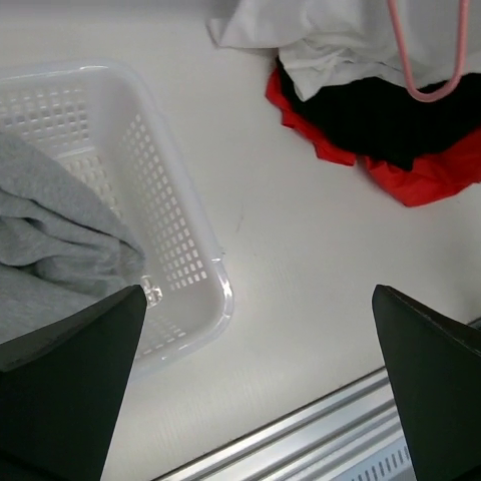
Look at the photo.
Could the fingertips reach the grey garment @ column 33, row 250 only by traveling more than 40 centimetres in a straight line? nope
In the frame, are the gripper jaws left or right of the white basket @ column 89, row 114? right
